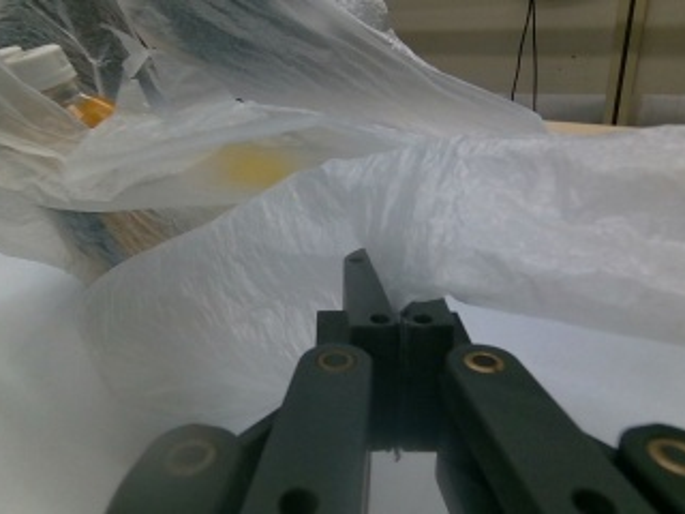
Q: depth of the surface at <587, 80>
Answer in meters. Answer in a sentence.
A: From where the picture was taken, the surface at <587, 80> is about 1.316 meters away.
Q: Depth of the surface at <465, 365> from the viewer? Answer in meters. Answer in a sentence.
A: Looking through the camera, the surface at <465, 365> is about 0.072 meters away.
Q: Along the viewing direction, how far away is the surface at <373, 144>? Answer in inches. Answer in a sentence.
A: In this image, the depth of the surface at <373, 144> is roughly 7.2 inches.
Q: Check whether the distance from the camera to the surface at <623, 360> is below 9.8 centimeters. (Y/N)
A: N
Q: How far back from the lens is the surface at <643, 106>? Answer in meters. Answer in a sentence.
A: Along the camera's viewing axis, the surface at <643, 106> is 1.312 meters out.
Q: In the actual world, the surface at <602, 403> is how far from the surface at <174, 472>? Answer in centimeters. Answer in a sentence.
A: The surface at <174, 472> lies at a distance from the surface at <602, 403> of about 20.0 centimeters.
